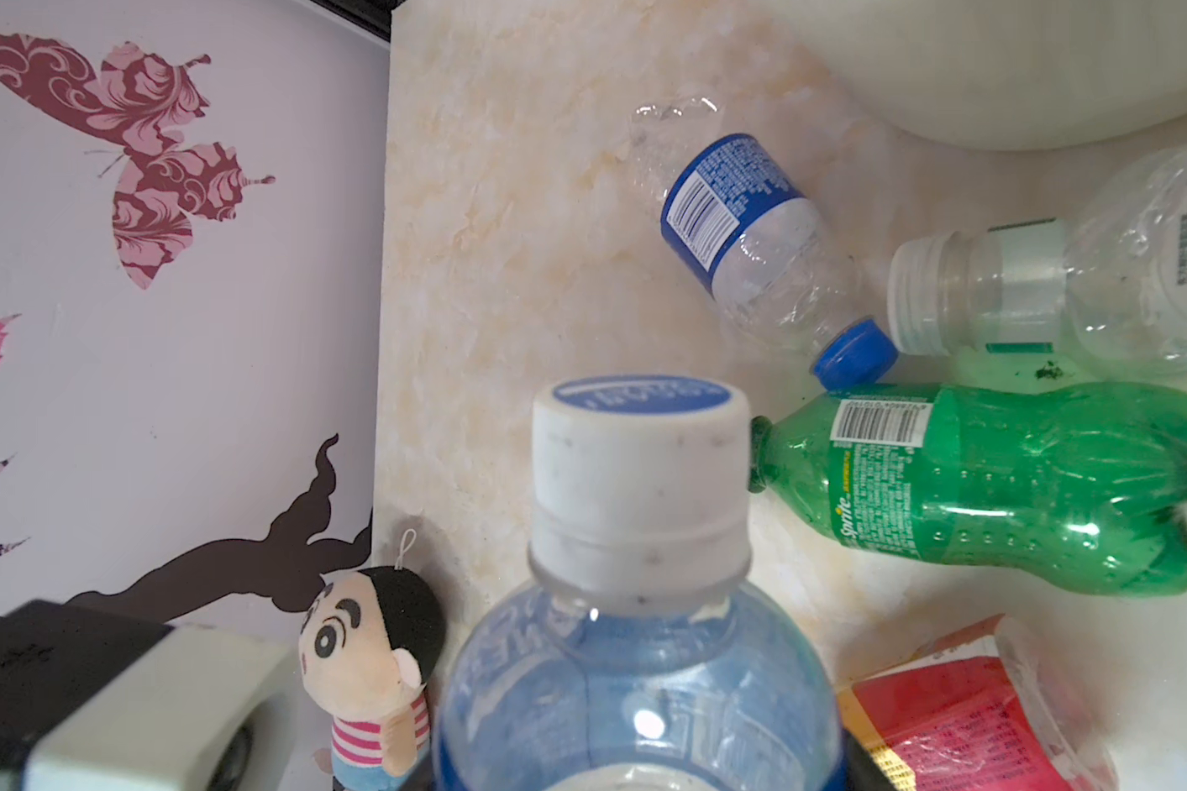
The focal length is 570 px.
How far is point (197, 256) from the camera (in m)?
0.49
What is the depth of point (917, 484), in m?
0.18
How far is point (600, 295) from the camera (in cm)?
35.8
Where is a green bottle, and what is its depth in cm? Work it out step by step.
Location: (937, 473)
Opposite edges: (978, 390), (978, 564)
Size in the image = 564 - 390 = 174 px
True size ~ 5.3 cm
Depth = focal length * true size / size in the image = 570 * 5.3 / 174 = 17.4 cm
